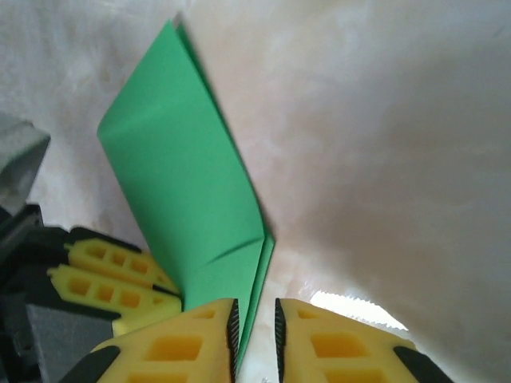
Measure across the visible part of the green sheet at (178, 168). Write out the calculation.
Actual size ≈ 13.5 cm
Edge pixels: (135, 70), (250, 330)
Size in the image = √((250 − 135)² + (330 − 70)²) = 284 px
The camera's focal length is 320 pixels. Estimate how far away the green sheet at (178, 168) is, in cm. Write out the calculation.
Depth = focal length × actual size ÷ size in the image = 320 × 13.5 ÷ 284 = 15.2 cm
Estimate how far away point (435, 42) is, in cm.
7.3
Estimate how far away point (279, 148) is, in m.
0.109
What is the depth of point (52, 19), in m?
0.220
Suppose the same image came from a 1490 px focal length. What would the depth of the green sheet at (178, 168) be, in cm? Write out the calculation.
Depth = focal length × actual size ÷ size in the image = 1490 × 13.5 ÷ 284 = 70.8 cm
